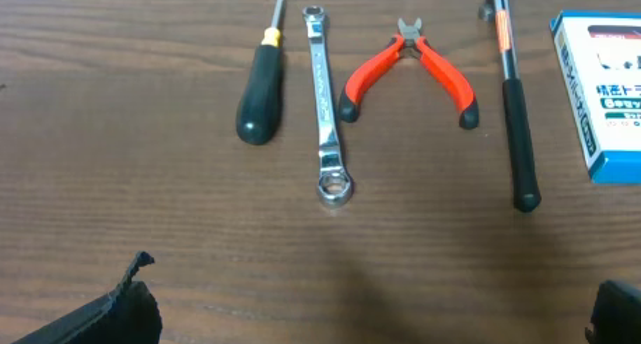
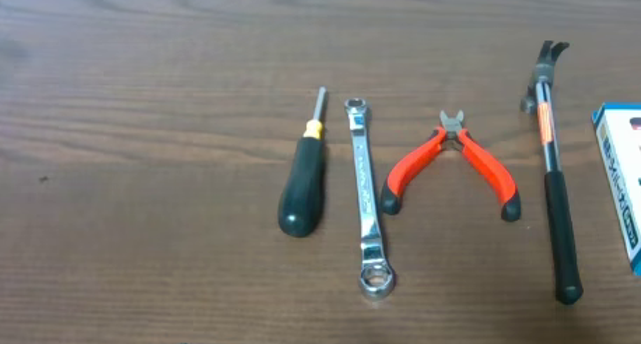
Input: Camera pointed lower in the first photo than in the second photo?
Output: yes
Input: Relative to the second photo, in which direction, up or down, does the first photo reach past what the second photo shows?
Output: down
